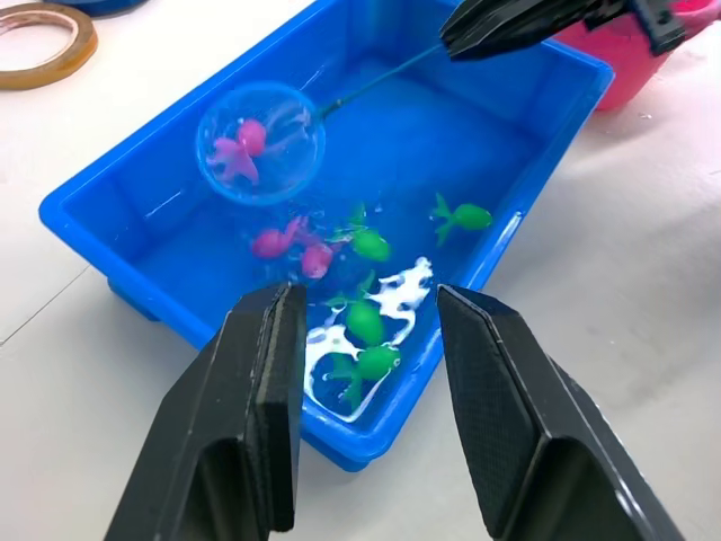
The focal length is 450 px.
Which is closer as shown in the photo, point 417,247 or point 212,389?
point 212,389

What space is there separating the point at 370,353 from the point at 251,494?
0.18 meters

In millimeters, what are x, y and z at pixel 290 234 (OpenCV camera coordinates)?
(-41, -21, 279)

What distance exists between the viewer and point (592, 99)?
0.27 meters

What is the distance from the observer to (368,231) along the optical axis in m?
0.28

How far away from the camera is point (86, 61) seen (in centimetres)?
39.5

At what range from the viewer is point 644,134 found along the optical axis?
384 mm

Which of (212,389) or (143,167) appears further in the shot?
(143,167)

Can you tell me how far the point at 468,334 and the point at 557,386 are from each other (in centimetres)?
1.9

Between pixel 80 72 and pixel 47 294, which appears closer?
pixel 47 294

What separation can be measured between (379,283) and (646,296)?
0.630ft

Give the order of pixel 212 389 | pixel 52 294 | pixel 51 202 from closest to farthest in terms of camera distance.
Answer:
1. pixel 212 389
2. pixel 51 202
3. pixel 52 294

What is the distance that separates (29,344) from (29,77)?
244 mm

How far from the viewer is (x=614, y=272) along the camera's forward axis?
312 millimetres

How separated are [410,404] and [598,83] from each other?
0.24m

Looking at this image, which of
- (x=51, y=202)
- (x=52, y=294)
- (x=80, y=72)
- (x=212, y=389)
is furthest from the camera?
(x=80, y=72)

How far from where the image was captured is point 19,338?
258 millimetres

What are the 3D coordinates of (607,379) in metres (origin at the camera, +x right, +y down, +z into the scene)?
(0.157, 0.069, 0.272)

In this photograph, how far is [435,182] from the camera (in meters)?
0.31

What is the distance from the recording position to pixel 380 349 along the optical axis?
0.24 metres

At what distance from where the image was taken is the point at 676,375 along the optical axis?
0.28 metres

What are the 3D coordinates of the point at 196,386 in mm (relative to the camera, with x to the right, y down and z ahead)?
(-22, 16, 62)

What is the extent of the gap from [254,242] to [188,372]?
21.8 centimetres
